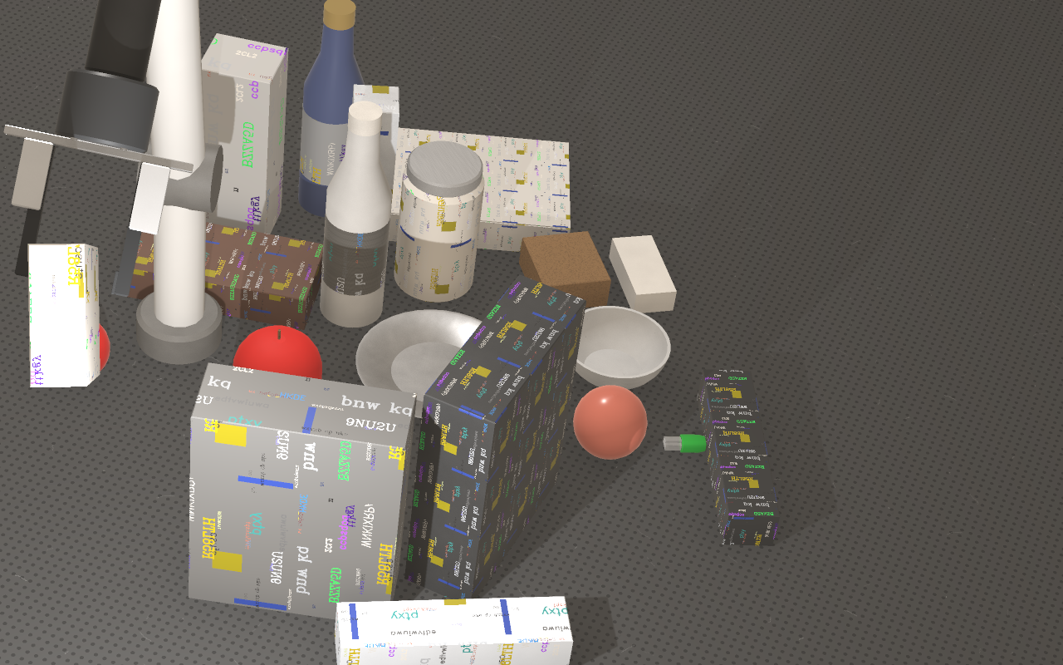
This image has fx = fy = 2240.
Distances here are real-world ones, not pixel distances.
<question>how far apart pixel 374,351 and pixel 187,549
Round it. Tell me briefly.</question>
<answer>Looks like 29 cm.</answer>
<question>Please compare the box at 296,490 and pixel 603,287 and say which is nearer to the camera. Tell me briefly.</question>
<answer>The box at 296,490 is closer.</answer>
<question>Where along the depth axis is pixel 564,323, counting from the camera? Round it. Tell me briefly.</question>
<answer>Somewhere near 183 cm.</answer>
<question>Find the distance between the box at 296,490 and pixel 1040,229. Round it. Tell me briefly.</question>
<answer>I get 97 cm.</answer>
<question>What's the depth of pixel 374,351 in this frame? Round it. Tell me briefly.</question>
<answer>Somewhere near 208 cm.</answer>
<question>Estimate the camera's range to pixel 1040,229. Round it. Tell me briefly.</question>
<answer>Approximately 235 cm.</answer>
